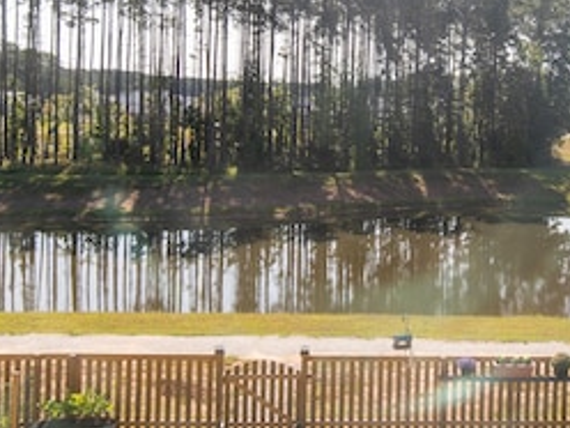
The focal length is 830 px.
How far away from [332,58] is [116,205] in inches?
889

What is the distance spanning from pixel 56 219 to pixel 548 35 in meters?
46.2

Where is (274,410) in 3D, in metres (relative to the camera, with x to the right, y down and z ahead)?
(-0.16, 2.45, 10.59)

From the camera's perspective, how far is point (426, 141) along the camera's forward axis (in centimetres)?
6061

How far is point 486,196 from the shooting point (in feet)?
177

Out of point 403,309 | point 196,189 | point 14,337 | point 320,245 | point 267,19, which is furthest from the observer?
point 267,19

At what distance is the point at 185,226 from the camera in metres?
39.1

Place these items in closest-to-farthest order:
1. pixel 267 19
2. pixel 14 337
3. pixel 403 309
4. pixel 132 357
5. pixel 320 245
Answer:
pixel 132 357 < pixel 14 337 < pixel 403 309 < pixel 320 245 < pixel 267 19

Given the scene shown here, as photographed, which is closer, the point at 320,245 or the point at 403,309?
the point at 403,309

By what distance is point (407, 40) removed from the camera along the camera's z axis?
59.7 meters

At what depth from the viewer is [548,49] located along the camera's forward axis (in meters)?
69.2

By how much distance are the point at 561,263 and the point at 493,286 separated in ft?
19.4

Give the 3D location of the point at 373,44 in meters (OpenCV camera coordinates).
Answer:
(6.11, -12.02, 59.44)

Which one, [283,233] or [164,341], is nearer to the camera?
[164,341]

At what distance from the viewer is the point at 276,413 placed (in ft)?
34.8

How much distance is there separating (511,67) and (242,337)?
54.4 metres

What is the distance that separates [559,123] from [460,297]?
45.9 metres

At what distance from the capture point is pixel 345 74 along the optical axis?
189ft

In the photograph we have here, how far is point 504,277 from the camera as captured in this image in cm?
2830

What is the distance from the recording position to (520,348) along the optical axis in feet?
52.5

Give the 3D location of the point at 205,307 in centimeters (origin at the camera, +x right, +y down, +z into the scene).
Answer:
(-216, 247, 2216)

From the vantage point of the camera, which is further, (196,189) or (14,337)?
(196,189)

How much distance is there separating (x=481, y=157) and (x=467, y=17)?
10482 millimetres
